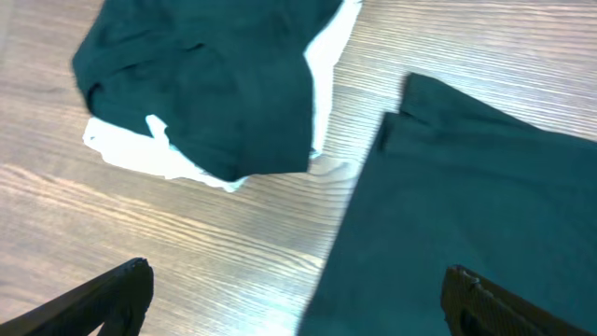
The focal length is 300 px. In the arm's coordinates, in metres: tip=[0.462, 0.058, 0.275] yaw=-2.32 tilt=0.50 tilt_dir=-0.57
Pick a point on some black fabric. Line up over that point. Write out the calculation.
Black fabric: at (196, 62)
Going straight down, the gripper lands at: (320, 204)
Gap right in the picture ≈ -0.110 m
Gap up in the picture ≈ 0.136 m
Picture right, in the arm's axes = (cos(yaw), sin(yaw)) = (cos(-2.32), sin(-2.32)) = (-0.681, -0.732)
Picture up, in the arm's axes = (-sin(yaw), cos(yaw)) = (0.732, -0.681)
Move = gap right * picture right + gap up * picture up = -0.110 * (-0.681, -0.732) + 0.136 * (0.732, -0.681) = (0.174, -0.012) m
Goal = tip + move = (0.462, 0.058) + (0.174, -0.012) = (0.636, 0.046) m
Length of the move = sqrt(0.174^2 + (-0.012)^2) = 0.174 m
Lined up to begin with (within 0.02 m)? 0.174 >= 0.02, so no
